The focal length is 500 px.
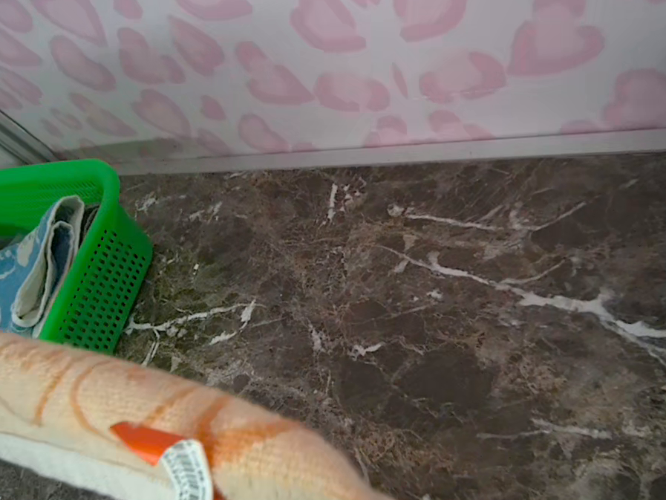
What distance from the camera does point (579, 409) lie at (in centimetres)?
30.7

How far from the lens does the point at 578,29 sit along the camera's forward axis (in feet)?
1.149

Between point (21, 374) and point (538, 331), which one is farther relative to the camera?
point (538, 331)

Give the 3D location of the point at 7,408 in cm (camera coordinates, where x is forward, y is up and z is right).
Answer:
(19.2, -5.6, -12.0)

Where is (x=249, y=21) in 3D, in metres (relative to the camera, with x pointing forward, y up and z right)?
(0.447, 0.181, -0.069)

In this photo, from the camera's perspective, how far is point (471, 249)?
15.65 inches

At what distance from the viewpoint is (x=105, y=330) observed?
0.512 meters

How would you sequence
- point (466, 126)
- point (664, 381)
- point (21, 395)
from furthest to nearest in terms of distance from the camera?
point (466, 126)
point (664, 381)
point (21, 395)

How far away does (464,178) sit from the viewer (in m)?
0.434

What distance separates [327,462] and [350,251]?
0.354 m

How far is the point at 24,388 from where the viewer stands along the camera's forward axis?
0.588ft

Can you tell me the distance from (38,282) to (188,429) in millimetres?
418

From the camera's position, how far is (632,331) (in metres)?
0.314

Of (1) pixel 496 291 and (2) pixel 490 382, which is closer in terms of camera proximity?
(2) pixel 490 382

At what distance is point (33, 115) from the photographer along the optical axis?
70.7cm

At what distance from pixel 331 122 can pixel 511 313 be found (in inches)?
10.49

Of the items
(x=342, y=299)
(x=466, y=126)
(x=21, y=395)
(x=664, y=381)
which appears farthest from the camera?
(x=466, y=126)

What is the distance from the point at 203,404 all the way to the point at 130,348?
0.439m

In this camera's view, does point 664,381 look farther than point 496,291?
No

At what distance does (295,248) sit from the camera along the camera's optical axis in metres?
0.487

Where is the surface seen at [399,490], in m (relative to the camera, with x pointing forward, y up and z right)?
(0.335, -0.156, 0.047)

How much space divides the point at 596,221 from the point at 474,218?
9.3cm

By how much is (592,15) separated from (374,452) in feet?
1.062
